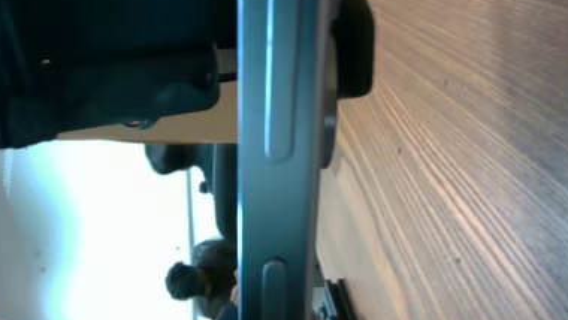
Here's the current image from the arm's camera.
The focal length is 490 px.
Is the surface at (537, 183) at a shallower depth than the surface at (438, 47)?

yes

How far into the scene is the surface at (102, 253), counting from the camera? Tell me briefly.

Roughly 3.306 m.

How far from the surface at (438, 47) is the surface at (399, 106)? Tell me briefly.

About 0.071 m.

Where along the depth axis is the surface at (109, 257), counting from the camera? Tell me briefly.

Looks like 3.300 m.

Depth of the surface at (422, 8) from the viewer? Tell me briefly.

Depth: 0.320 m.

Please give distance of the surface at (102, 253) from the surface at (422, 8). Tell me briefly.

Around 3.354 m.

What distance separates the surface at (540, 263) from the camera? Tell me briefly.

Roughly 0.218 m.

